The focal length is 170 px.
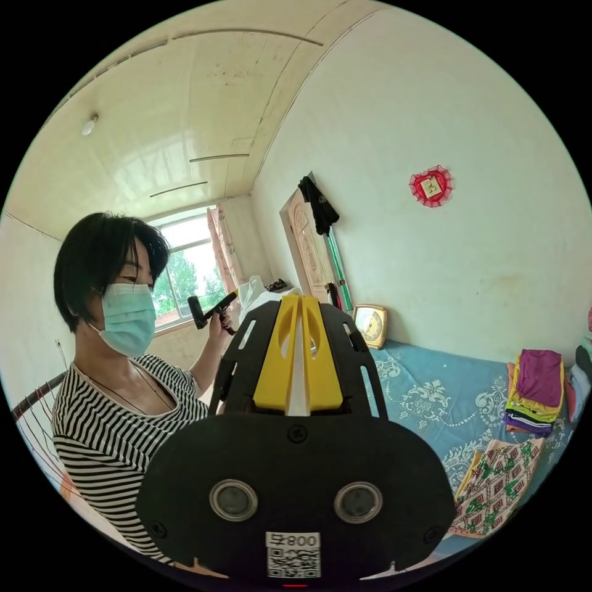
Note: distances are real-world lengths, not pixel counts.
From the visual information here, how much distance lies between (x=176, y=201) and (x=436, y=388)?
451.8 cm

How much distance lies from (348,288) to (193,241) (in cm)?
343.5

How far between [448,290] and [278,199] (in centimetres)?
253.7

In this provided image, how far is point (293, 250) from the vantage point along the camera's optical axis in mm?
2606

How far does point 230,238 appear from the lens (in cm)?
328.6

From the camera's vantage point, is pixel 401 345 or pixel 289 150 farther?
pixel 289 150

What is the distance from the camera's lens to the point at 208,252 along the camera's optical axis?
337.6 cm

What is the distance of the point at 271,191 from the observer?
254.2 centimetres

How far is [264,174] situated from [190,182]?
1.352 metres

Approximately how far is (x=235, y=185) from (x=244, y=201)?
478 mm

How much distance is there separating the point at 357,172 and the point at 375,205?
319mm

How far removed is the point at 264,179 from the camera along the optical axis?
2.629 meters

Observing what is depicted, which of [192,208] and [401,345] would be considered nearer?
[401,345]

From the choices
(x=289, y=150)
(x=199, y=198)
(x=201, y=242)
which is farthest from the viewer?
(x=201, y=242)

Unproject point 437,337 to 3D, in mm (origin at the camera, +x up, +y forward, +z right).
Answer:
(-258, 981, 995)

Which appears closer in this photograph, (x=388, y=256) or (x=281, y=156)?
(x=388, y=256)

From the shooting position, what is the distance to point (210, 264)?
132.79 inches

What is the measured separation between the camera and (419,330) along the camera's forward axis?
3.666ft

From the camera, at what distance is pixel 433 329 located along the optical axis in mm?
1001

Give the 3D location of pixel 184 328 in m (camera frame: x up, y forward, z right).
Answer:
(-0.556, 3.030, -2.305)

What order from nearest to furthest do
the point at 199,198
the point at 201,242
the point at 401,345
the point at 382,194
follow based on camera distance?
the point at 382,194 < the point at 401,345 < the point at 199,198 < the point at 201,242

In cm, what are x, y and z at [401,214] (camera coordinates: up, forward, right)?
(59.1, 97.4, 70.4)

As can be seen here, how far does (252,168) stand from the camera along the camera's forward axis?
254.6 cm
